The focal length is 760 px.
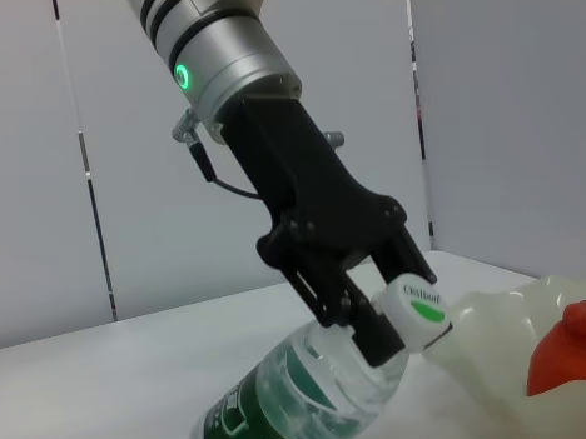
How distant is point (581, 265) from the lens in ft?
2.391

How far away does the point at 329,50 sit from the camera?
893 millimetres

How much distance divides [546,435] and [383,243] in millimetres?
158

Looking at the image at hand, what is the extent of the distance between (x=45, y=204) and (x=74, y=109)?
0.357 ft

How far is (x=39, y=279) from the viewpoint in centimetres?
83.3

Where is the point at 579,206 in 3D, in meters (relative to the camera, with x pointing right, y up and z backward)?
(0.264, 0.011, -0.717)

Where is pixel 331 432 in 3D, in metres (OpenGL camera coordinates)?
(0.018, -0.103, -0.369)

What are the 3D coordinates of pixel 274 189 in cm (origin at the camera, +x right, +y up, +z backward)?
(-0.9, 1.5, -37.9)

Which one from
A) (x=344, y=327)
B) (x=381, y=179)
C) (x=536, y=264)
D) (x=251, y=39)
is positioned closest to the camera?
(x=344, y=327)

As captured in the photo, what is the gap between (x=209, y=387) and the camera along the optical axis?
0.615m

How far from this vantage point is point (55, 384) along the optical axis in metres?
0.665

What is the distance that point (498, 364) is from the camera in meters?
0.544

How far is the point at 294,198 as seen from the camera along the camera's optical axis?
370 millimetres

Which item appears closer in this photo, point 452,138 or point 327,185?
point 327,185

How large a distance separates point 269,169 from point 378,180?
57.0 cm

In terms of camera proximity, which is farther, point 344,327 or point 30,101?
point 30,101

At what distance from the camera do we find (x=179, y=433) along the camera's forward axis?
0.536 meters

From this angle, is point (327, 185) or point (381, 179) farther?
point (381, 179)

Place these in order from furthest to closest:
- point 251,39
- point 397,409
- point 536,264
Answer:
point 536,264, point 397,409, point 251,39

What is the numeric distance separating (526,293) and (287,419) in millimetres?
279

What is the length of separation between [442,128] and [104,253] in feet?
1.371

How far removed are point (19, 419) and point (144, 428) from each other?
0.119 metres

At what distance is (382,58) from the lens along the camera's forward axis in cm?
91.3
